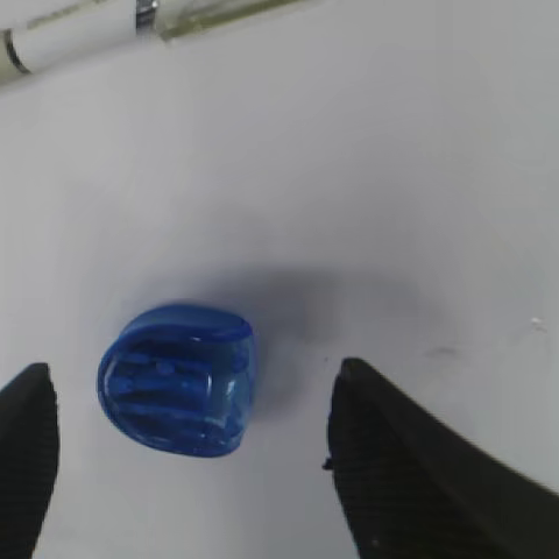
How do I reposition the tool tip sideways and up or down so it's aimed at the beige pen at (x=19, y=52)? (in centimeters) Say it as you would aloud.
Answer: Left by four centimetres, up by six centimetres
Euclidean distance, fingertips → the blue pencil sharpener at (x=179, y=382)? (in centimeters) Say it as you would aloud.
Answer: Three centimetres
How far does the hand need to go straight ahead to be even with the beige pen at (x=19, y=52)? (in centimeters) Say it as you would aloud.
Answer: Six centimetres
